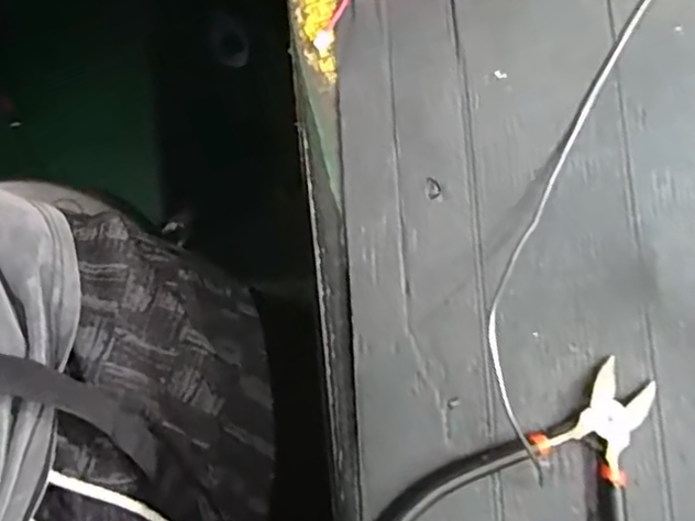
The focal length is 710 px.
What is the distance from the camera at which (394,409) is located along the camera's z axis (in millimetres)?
359

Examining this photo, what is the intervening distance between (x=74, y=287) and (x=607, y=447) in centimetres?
30.9

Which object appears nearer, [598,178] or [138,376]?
[598,178]

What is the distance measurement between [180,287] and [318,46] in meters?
0.199

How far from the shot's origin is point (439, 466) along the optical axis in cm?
35.7

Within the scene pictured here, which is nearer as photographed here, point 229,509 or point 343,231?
point 343,231

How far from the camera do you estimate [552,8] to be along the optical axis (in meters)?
0.396

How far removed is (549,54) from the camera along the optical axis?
393mm

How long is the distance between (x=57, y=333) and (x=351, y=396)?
18.1 centimetres

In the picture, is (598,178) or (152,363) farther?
(152,363)

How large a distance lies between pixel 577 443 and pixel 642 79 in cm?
19.2

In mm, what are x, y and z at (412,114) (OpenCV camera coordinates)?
(33, -78, 380)

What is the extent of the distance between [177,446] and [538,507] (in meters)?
0.212

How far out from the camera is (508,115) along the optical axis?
38.6 centimetres

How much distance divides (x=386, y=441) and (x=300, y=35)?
0.218 metres

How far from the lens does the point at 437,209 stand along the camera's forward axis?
0.377 meters

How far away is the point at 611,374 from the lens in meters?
0.369

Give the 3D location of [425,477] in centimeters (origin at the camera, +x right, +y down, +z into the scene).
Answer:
(3.5, 10.5, 35.5)

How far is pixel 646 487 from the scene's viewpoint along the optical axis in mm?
371

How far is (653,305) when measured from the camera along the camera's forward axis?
15.09 inches

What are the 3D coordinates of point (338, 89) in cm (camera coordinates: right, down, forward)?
(-0.7, -9.3, 38.1)
